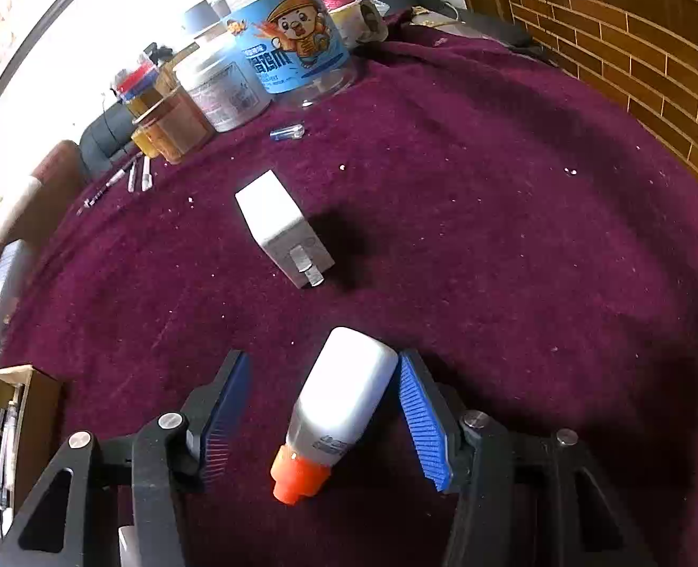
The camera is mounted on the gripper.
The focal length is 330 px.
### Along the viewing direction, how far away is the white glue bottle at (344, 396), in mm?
It's roughly 104 millimetres from the lens.

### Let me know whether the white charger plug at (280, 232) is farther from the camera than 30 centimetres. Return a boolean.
False

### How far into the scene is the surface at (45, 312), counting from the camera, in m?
I'd say 0.31 metres.

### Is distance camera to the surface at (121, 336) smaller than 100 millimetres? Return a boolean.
False

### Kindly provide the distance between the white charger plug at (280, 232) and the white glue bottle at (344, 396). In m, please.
It comes to 0.07 metres.

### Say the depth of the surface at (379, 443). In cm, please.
I'd estimate 11 centimetres.

